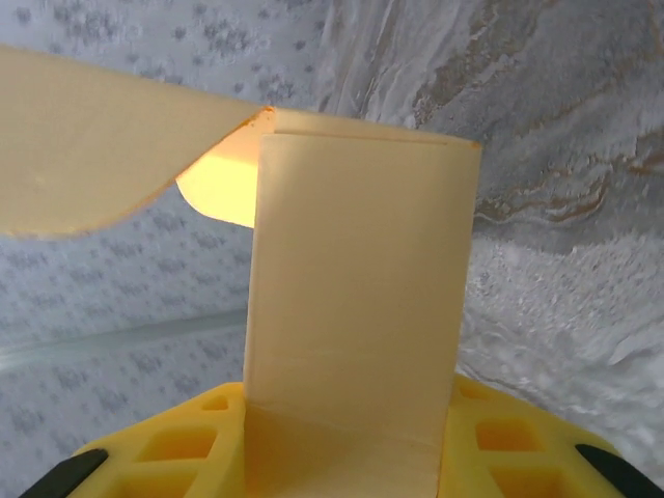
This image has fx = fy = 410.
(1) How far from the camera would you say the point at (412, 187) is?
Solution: 7.0 cm.
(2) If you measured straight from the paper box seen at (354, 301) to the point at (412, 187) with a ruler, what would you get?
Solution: 2.3 cm.
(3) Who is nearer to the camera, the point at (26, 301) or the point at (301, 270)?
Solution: The point at (301, 270).
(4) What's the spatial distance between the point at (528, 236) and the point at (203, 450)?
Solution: 21.1 cm.
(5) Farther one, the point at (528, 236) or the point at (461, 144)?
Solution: The point at (528, 236).
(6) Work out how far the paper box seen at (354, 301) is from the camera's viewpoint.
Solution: 7.3 cm.
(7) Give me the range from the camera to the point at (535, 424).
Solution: 6.7 cm.
